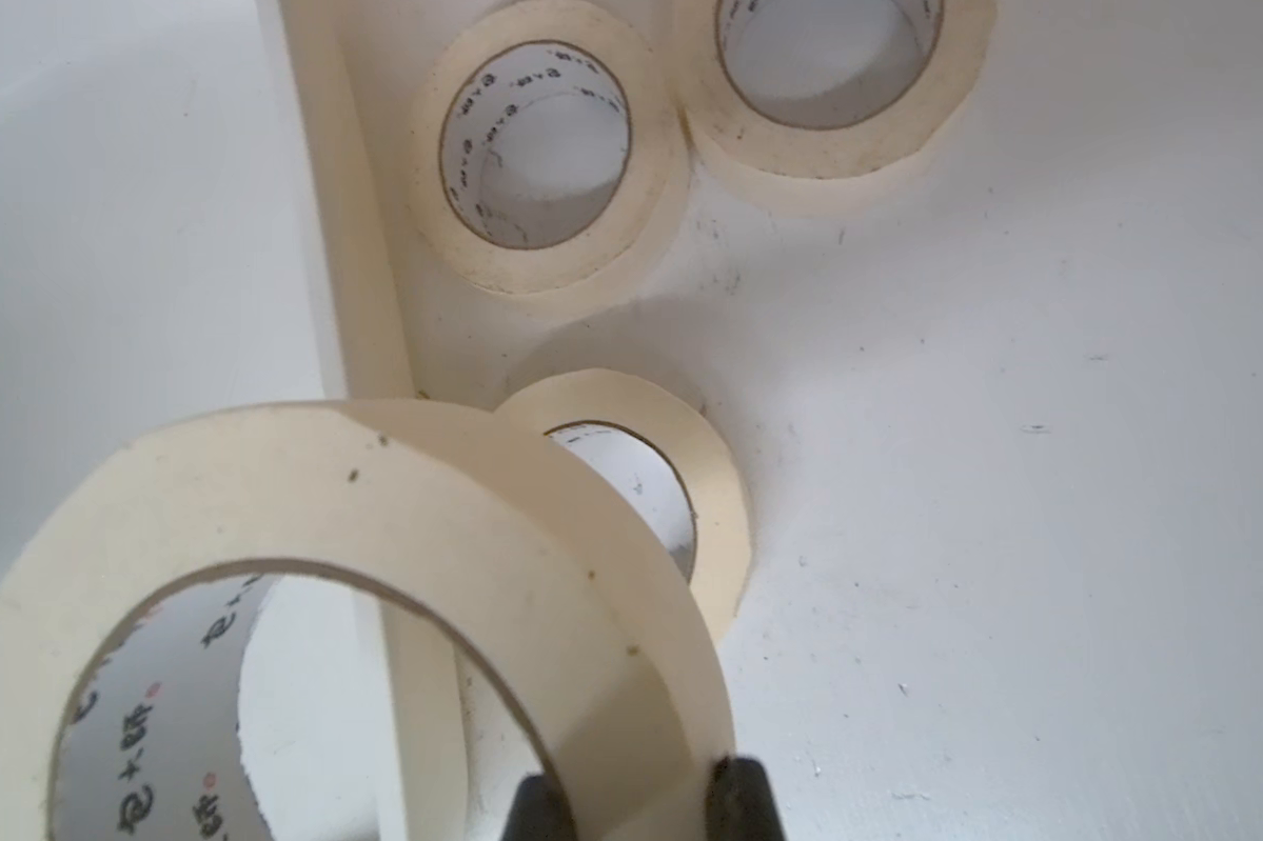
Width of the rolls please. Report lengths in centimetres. approximately 11.8 cm
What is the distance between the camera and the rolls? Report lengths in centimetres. approximately 28.3 cm
